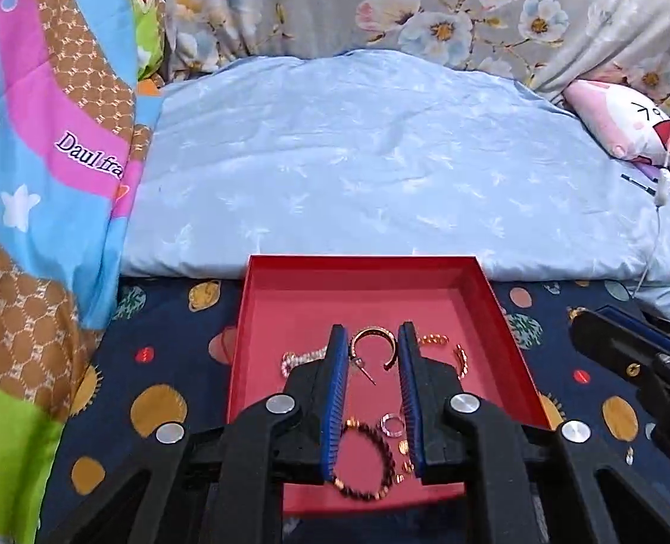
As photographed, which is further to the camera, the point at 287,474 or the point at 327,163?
the point at 327,163

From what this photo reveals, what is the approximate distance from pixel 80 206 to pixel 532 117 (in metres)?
1.05

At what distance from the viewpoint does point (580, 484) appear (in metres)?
0.04

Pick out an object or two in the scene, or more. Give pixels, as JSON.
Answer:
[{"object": "gold hoop earring", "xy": [373, 347]}, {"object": "beaded bracelet", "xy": [371, 466]}, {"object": "small ring", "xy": [392, 425]}]

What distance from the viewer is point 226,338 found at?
1.130 feet

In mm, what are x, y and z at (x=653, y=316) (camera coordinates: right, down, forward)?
(546, 94, 455)

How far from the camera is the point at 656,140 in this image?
26.68 inches

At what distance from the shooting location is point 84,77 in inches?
16.23

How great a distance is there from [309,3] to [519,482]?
1085mm

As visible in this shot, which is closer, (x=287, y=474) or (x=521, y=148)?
(x=287, y=474)

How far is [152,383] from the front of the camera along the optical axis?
30.1cm

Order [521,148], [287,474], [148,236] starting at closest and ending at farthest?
[287,474] < [148,236] < [521,148]

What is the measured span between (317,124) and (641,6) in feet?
3.56

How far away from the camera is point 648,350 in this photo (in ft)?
0.32

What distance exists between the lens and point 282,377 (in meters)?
0.32

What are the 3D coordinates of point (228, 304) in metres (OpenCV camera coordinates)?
(-0.113, 0.035, 0.376)

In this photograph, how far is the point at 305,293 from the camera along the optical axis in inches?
15.38

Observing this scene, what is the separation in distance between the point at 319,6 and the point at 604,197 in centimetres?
86.6
